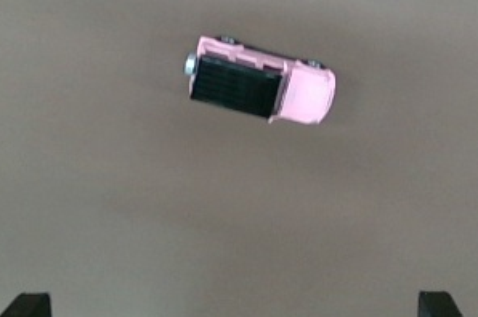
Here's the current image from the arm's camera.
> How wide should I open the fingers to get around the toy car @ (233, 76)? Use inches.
2.2 inches.
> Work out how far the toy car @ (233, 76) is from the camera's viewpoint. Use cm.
51.8 centimetres.
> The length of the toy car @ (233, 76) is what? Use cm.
12.9 centimetres.
